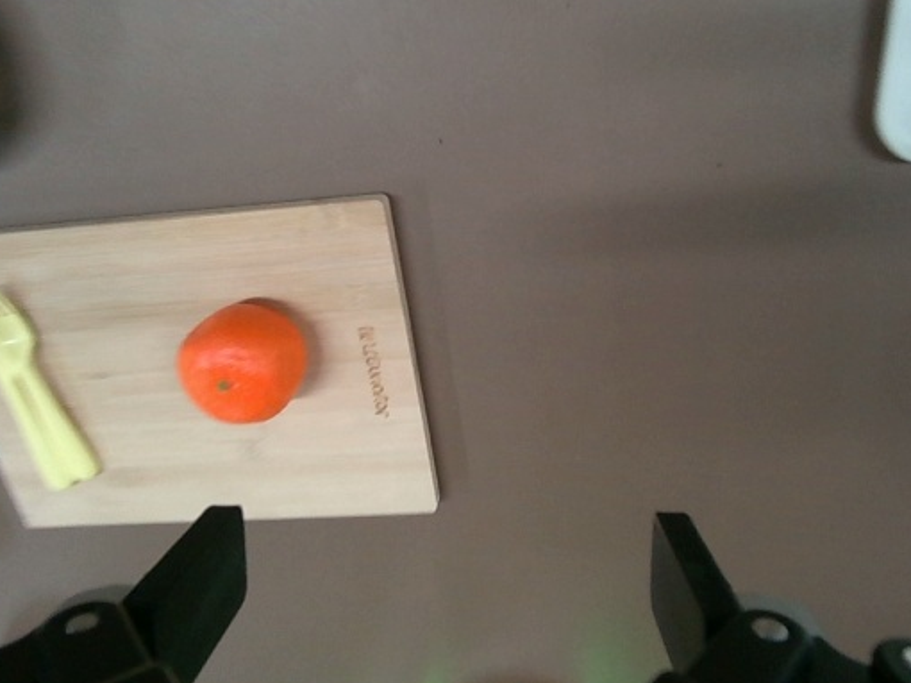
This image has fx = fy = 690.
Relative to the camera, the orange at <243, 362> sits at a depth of 40.7 cm.
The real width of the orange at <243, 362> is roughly 7.5 cm.
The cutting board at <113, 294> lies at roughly 45.6 cm from the camera.
